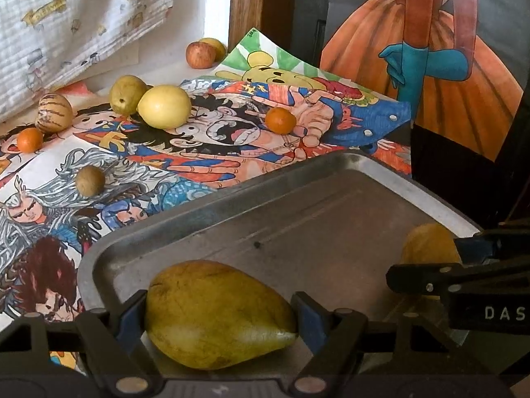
Of the pale yellow fruit seen at column 165, row 107 and the small orange fruit seen at column 281, row 122, the more compact one in real life is the small orange fruit.
Carrying the pale yellow fruit seen at column 165, row 107 to the striped round fruit seen at column 55, row 111 means a horizontal move to the left in the frame.
The pale yellow fruit seen at column 165, row 107 is offset from the small orange fruit seen at column 281, row 122, in the camera's directions, by 13.5 centimeters left, 1.2 centimeters up and 1.9 centimeters back.
